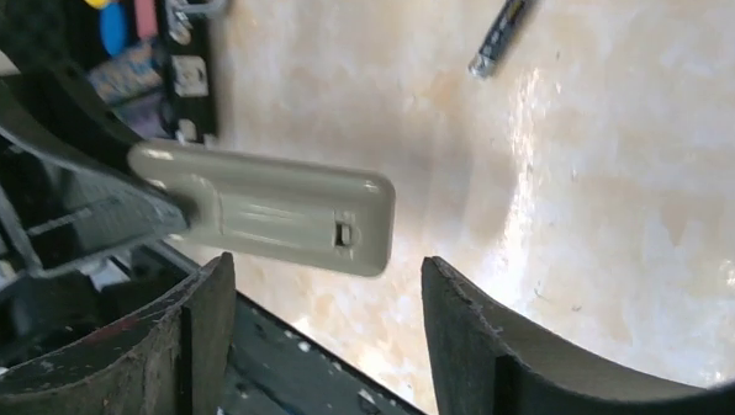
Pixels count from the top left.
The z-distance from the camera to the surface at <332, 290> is 34.8 cm.
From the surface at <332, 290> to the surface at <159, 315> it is 25.4 cm.
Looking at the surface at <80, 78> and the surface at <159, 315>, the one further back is the surface at <80, 78>.
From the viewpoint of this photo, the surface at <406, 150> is 28.7 cm away.
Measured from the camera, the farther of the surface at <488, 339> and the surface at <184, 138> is the surface at <184, 138>.
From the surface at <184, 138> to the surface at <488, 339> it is 35.0 cm.
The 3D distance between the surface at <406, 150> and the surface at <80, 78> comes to 18.4 cm.
